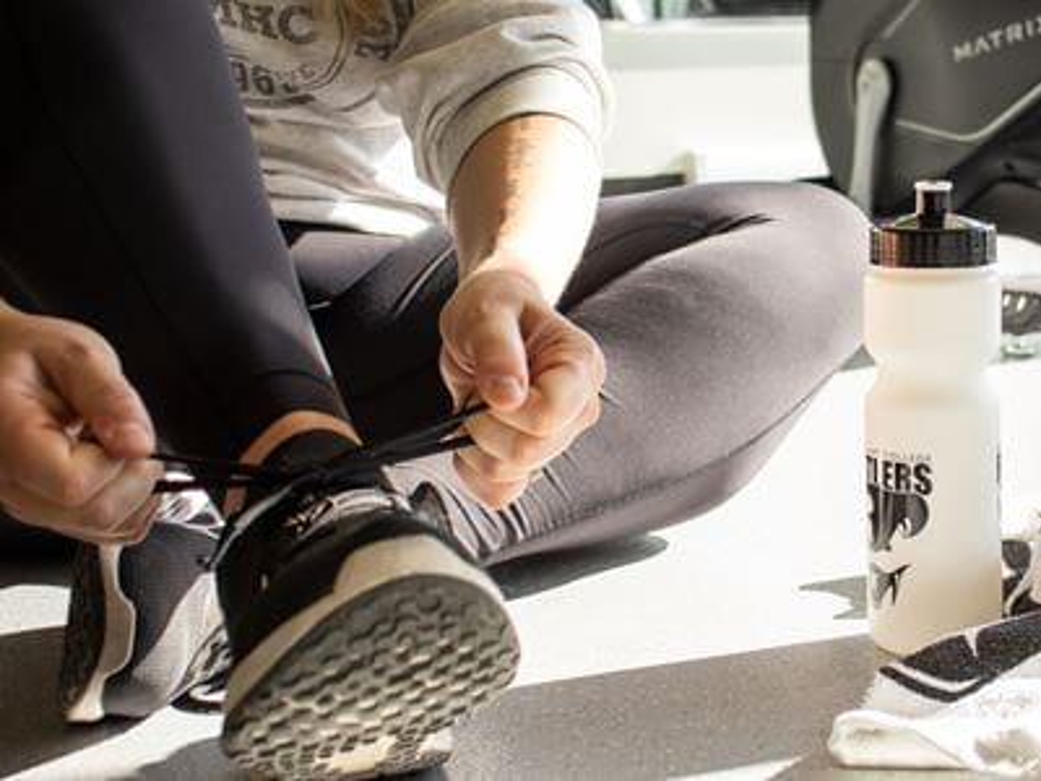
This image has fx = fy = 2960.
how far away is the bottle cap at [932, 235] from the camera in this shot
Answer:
approx. 155 cm
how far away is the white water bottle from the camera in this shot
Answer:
approx. 157 cm
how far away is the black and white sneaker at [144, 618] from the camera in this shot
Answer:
approx. 157 cm
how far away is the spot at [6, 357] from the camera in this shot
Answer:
approx. 127 cm
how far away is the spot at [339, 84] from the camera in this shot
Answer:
approx. 182 cm
